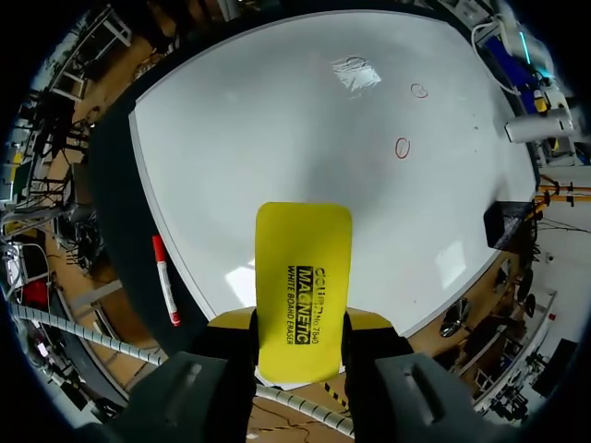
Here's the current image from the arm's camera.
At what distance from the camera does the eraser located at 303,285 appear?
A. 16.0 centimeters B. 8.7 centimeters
B
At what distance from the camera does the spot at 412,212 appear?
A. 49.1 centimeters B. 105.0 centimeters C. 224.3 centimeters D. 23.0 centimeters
D
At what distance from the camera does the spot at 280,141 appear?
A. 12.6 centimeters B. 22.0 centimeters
B
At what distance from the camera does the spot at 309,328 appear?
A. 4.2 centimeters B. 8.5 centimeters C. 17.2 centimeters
B
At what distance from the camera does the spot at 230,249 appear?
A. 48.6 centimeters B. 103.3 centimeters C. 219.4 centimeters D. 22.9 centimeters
D
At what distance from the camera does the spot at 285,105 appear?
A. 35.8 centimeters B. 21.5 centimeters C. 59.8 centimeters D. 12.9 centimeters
B
